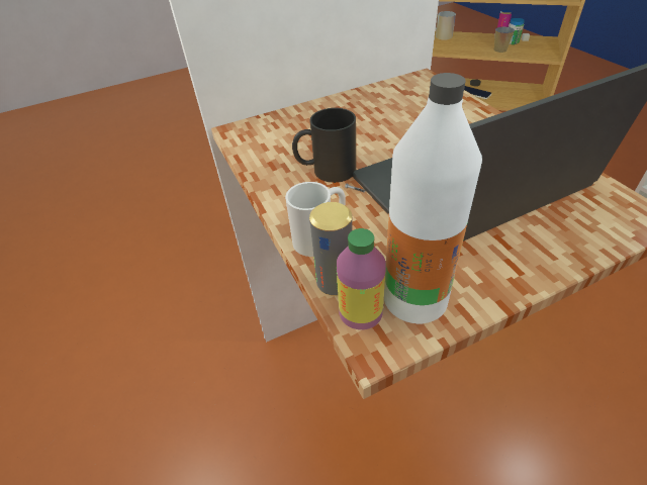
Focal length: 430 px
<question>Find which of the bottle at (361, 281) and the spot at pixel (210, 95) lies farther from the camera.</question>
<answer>The spot at pixel (210, 95) is farther.</answer>
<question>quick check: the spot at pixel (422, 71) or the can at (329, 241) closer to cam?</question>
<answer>Going with the can at (329, 241).</answer>
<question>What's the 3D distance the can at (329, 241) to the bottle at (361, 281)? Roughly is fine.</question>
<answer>Close to 67 mm.</answer>
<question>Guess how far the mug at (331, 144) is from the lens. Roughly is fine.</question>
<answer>I'd estimate 740 mm.</answer>
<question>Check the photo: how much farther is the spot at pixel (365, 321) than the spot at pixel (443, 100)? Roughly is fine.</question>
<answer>By about 175 mm.</answer>
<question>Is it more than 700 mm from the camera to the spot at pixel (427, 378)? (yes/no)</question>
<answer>yes</answer>
